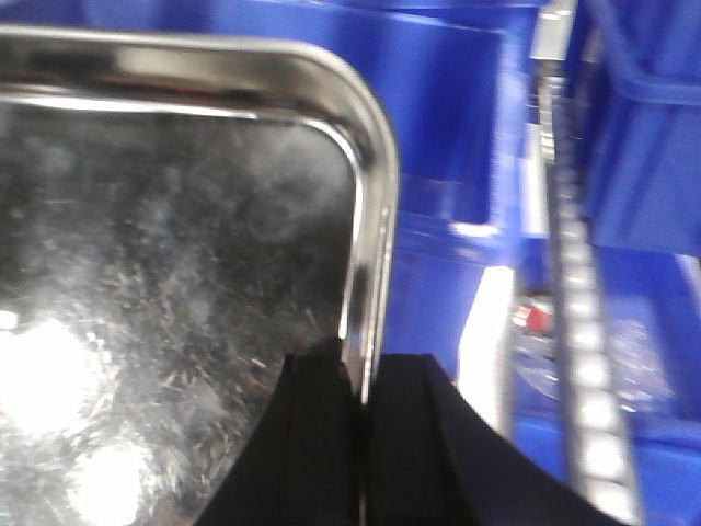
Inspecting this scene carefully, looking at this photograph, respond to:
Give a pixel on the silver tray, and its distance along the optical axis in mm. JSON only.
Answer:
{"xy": [165, 275], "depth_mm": 168}

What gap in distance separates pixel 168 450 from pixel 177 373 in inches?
0.87

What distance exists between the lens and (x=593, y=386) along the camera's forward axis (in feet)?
1.354

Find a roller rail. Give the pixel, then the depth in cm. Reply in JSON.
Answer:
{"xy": [581, 363], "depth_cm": 43.0}

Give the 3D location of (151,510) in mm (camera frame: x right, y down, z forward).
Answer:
(-57, 76, 158)

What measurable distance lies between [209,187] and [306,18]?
1.455ft

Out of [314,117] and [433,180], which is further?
[433,180]

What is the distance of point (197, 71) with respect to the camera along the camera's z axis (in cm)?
15.4

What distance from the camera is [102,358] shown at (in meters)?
0.166

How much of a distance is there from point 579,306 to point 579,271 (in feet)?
0.136

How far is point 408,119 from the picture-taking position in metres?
0.598

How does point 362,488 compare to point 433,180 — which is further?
point 433,180

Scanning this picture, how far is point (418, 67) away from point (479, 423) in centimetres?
52.1

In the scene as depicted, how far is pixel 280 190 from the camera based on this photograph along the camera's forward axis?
165mm

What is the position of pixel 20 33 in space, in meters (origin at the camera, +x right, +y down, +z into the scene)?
(-0.095, -0.061, 0.156)

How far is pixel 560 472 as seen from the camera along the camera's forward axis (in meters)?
0.376

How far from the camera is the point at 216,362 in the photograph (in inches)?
6.39

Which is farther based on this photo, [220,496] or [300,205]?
[300,205]

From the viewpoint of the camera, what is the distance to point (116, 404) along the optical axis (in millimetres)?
164
